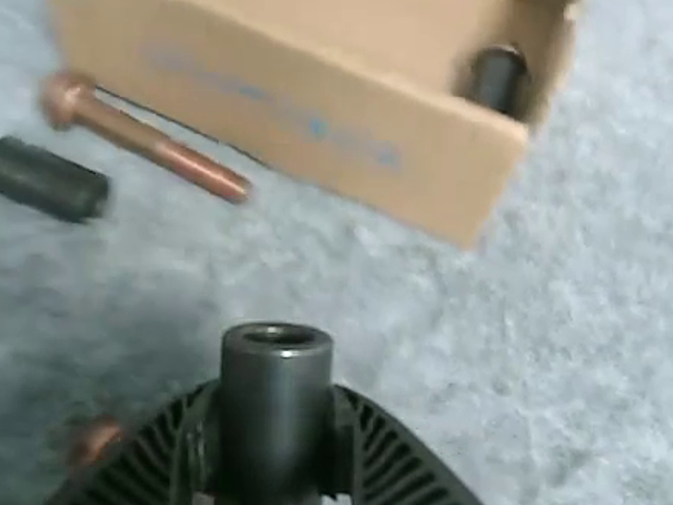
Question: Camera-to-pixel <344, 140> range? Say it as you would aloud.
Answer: Two hundred eleven millimetres.

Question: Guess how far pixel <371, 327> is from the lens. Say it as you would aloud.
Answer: Two hundred four millimetres.

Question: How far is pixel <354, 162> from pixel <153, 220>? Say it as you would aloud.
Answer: Sixty-five millimetres.

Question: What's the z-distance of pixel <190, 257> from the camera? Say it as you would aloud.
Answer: Two hundred eight millimetres.

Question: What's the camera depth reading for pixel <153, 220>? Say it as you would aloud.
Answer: Two hundred fourteen millimetres.

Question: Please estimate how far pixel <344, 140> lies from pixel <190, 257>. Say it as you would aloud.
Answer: Fifty-eight millimetres.

